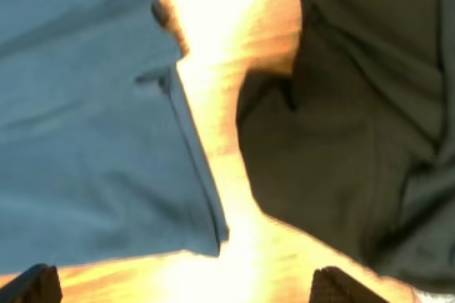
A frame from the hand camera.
I need to move sideways to line up with the black garment @ (425, 90), and the move is 154 mm to the right.
In the pointing direction, the distance still to close between the jaws and the black garment @ (425, 90) is 178 mm.
